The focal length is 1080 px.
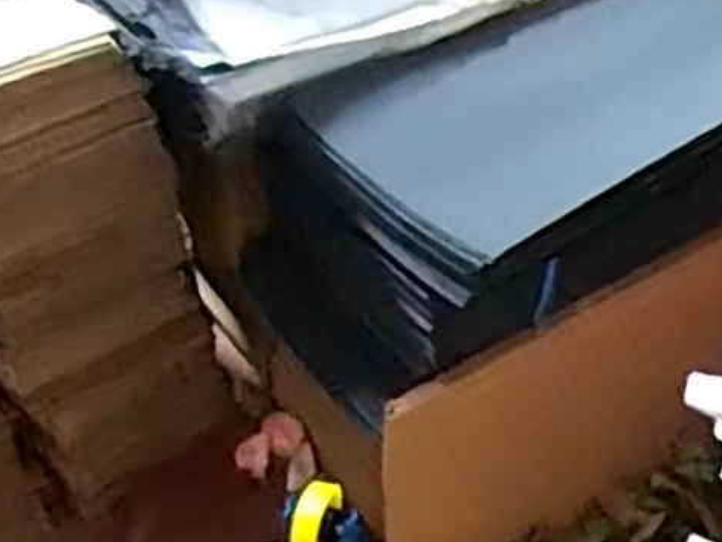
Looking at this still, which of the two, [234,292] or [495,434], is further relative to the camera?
[234,292]

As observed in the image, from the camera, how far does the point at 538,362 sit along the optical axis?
747mm

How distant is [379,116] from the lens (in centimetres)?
73.3

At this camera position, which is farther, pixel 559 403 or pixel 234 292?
pixel 234 292

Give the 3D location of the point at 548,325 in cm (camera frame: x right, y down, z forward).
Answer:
(13.4, 3.9, 75.7)

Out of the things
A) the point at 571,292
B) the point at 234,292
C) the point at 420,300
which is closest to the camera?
the point at 420,300

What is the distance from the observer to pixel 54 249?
0.78 m

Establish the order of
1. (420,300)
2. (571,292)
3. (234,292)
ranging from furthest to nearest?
(234,292), (571,292), (420,300)

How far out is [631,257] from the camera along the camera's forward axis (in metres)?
0.78

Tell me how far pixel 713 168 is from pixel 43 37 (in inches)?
18.60

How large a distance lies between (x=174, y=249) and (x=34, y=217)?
122 millimetres

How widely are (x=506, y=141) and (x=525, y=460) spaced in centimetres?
25.5

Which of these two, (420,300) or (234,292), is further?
(234,292)

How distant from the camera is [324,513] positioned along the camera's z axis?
2.501ft

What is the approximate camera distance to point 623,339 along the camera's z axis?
0.76 m

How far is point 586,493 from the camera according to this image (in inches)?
34.37

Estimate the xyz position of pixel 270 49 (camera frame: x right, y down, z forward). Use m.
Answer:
(-0.056, -0.146, 0.719)

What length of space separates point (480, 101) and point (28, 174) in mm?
297

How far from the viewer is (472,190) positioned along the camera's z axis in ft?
2.16

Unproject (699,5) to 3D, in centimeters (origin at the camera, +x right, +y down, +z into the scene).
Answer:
(27.5, -21.5, 82.8)

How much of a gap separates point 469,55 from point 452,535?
1.153 ft

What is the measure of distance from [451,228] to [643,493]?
1.182 feet

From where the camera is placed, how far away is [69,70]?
0.76 metres
